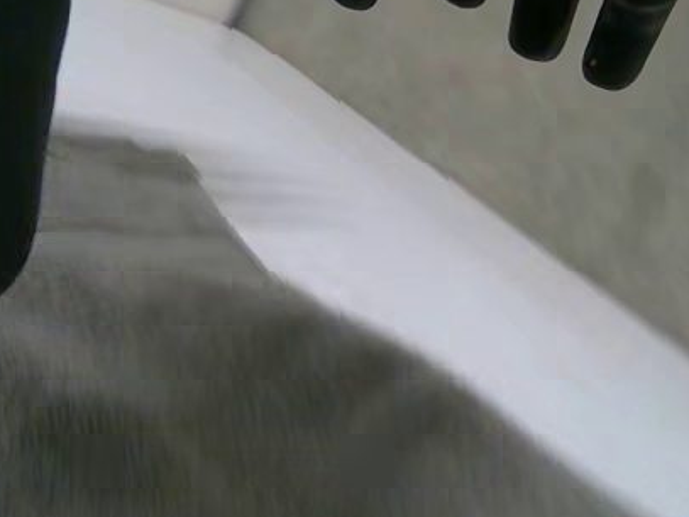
Does the spot at pixel (161, 129) or the towel seen at (224, 466) sit farther from the camera?
the spot at pixel (161, 129)

The spot at pixel (373, 95) closer than 400 millimetres to the lens? Yes or no?
no

Compute the depth of the spot at pixel (56, 211) in camera coordinates.
roughly 301 millimetres

Which is more close to camera, the spot at pixel (92, 485) or the spot at pixel (552, 83)?
the spot at pixel (92, 485)

how far is it the towel seen at (224, 466) to the spot at pixel (161, 129)
roughly 292 millimetres

Find the distance between the spot at pixel (87, 475) and the spot at pixel (373, 95).
roughly 674 millimetres

What's the camera's distance to the spot at pixel (395, 75)?
roughly 784 millimetres

